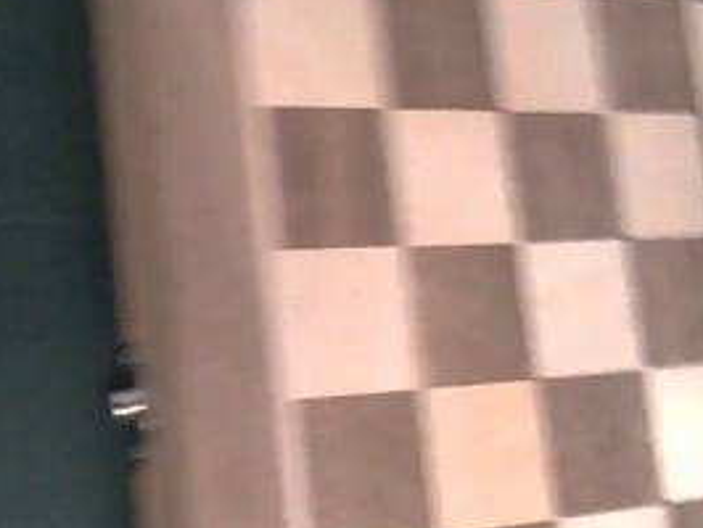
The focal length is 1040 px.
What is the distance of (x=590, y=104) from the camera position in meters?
0.26

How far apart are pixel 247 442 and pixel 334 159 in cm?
6.3

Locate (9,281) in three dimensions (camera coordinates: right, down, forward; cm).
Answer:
(-7.1, 0.3, 20.9)

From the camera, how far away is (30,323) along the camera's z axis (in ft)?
0.69

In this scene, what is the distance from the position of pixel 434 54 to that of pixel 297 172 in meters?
0.05

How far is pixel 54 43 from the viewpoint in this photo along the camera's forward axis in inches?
8.83

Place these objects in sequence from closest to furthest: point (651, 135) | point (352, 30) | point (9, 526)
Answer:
point (9, 526) → point (352, 30) → point (651, 135)

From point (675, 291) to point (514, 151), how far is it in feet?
0.17

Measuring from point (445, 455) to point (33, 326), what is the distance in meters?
0.09

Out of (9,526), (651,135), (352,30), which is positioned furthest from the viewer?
(651,135)

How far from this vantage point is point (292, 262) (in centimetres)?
21.5

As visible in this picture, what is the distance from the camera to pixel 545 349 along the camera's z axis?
0.789ft

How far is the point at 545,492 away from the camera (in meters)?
0.23

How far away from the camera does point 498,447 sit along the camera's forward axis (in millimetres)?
230

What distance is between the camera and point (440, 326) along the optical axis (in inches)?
9.00

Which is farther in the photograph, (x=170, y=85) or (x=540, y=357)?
(x=540, y=357)

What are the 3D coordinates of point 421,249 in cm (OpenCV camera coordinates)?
(1.4, -0.3, 23.0)

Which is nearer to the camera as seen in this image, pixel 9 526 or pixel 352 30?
pixel 9 526

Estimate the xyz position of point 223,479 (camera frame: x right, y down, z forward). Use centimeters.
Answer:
(-2.5, 4.2, 19.9)

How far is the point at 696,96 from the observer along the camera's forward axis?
0.28 metres

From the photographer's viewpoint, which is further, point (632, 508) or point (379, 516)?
point (632, 508)

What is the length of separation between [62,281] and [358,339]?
6.3 cm

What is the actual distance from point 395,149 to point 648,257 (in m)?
0.07
